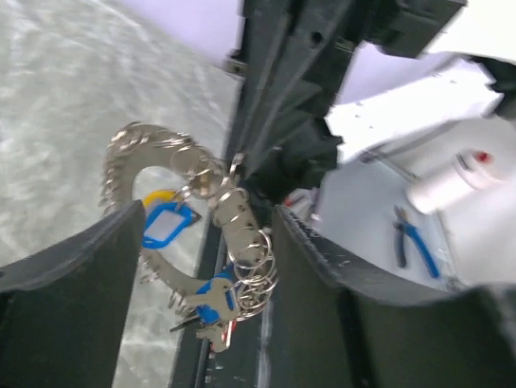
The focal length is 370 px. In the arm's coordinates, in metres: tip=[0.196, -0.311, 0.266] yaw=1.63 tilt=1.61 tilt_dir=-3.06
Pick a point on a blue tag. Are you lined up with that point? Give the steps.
Blue tag: at (168, 223)
Spot straight below the gripper: (63, 357)
Gap right in the image ≈ 0.003 m
Gap up in the image ≈ 0.023 m
Image right, in the arm's axes = (cos(yaw), sin(yaw)) = (cos(1.63), sin(1.63)) = (-0.059, 0.998)
Image up, in the arm's axes = (-sin(yaw), cos(yaw)) = (-0.998, -0.059)
Move = gap right * image right + gap up * image up = 0.003 * (-0.059, 0.998) + 0.023 * (-0.998, -0.059) = (-0.023, 0.002) m
Goal = tip + move = (0.196, -0.311) + (-0.023, 0.002) = (0.173, -0.309) m
Distance to move = sqrt((-0.023)^2 + 0.002^2) = 0.023 m
Lined up (within 0.02 m)? 0.023 >= 0.02, so no
